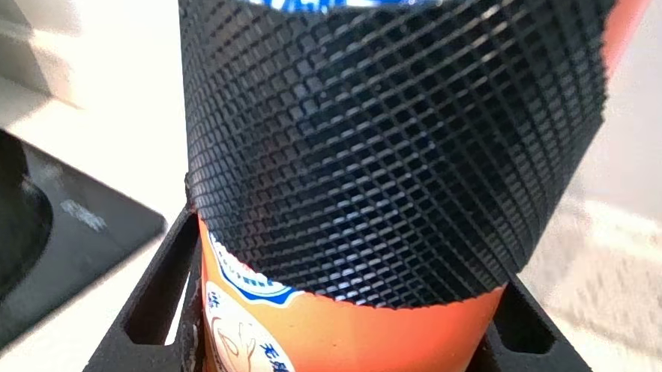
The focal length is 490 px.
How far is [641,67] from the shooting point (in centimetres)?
18.5

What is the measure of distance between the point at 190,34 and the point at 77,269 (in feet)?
0.653

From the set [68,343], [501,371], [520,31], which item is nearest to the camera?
[520,31]

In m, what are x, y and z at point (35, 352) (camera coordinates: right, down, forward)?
(-0.121, 0.068, 0.181)

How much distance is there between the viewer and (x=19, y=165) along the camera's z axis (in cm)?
27.8

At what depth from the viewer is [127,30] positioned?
304 mm

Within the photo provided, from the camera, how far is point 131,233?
0.236m

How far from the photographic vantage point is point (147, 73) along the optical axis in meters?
0.299

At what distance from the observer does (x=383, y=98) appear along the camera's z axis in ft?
0.148

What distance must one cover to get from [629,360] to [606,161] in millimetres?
79

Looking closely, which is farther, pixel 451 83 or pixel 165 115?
pixel 165 115

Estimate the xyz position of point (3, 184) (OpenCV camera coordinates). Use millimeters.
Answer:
(-191, -2, 262)

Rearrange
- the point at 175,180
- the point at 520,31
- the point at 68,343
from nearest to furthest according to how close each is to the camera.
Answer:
the point at 520,31
the point at 68,343
the point at 175,180

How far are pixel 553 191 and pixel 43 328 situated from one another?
207 mm

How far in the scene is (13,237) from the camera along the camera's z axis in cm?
22.8

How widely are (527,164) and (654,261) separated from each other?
183 mm

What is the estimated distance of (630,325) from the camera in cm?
20.5

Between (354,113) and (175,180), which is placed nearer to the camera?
(354,113)

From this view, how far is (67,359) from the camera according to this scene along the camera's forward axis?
179 mm

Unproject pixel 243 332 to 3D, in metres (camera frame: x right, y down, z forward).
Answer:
(-0.012, 0.020, 0.065)

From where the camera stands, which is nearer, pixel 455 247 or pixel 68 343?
pixel 455 247

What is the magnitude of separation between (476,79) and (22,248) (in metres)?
0.245

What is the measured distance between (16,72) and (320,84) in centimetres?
43.3
